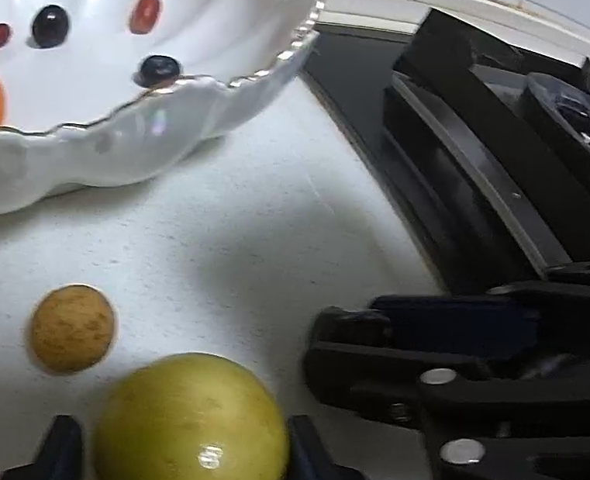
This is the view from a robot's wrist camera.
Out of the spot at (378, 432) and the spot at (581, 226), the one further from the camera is the spot at (581, 226).
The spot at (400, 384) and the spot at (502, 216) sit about 5.8in from each other.
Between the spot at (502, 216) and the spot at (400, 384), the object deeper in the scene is the spot at (502, 216).
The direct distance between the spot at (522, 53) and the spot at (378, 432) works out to 11.8in.
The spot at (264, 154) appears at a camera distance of 8.9in.
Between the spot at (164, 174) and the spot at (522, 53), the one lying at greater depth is the spot at (522, 53).
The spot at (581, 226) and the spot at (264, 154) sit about 5.9in from each other.
